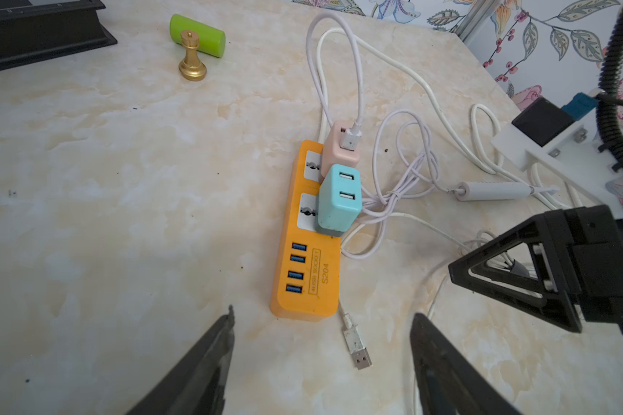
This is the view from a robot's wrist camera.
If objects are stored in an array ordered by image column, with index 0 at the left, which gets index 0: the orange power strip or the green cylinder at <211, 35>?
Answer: the green cylinder
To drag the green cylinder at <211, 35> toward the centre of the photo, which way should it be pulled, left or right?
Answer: right
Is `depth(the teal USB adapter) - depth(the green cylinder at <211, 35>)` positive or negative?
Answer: negative
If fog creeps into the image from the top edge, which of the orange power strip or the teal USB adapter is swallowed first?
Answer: the teal USB adapter
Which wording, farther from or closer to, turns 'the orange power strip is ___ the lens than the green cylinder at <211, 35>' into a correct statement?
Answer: closer to
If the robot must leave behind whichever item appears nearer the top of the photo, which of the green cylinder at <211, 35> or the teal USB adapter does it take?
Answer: the teal USB adapter
